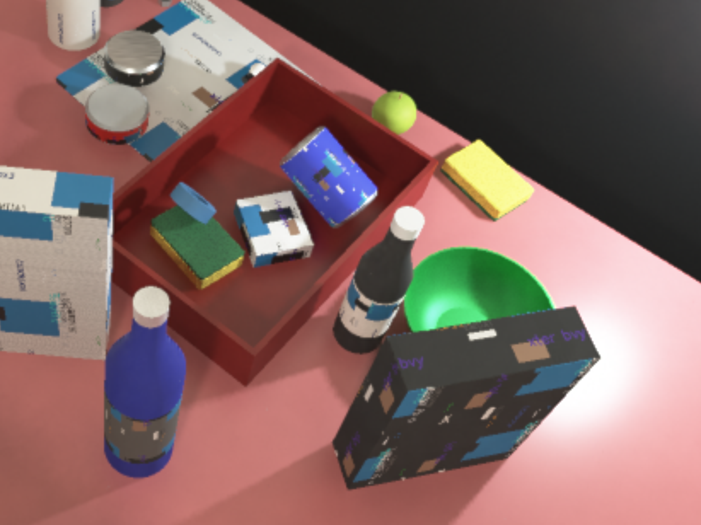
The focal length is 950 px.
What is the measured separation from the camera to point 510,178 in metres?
1.317

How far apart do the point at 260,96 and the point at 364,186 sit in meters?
0.221

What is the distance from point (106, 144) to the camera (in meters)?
1.236

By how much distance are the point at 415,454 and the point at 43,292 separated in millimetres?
417

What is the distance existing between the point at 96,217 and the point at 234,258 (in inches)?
12.50

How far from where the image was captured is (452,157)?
1316 mm

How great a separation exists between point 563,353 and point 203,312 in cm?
37.7

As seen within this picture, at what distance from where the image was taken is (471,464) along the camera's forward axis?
1.088 meters

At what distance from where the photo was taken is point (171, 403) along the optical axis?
0.871m

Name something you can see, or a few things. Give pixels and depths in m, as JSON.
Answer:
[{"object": "bottle", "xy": [379, 285], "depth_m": 1.026}, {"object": "box", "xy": [273, 229], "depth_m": 1.177}]

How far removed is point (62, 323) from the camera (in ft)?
3.245

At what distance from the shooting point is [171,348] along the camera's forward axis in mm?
839

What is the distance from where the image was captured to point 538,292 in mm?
1187

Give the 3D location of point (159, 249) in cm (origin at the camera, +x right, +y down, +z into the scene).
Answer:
(-23.5, -1.6, 115.7)

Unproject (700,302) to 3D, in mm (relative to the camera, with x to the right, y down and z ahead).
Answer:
(439, 51, 1298)
